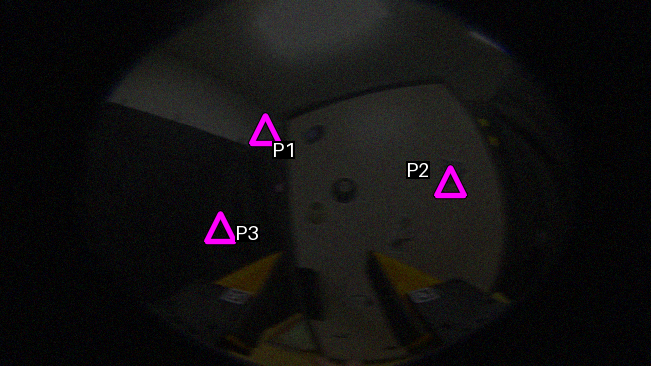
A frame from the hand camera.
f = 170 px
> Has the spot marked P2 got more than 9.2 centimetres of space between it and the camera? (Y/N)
Y
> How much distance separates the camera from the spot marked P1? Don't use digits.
two hundred sixty-two centimetres
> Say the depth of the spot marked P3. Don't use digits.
ninety-three centimetres
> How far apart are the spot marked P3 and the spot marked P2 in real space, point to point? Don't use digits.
one hundred twenty-four centimetres
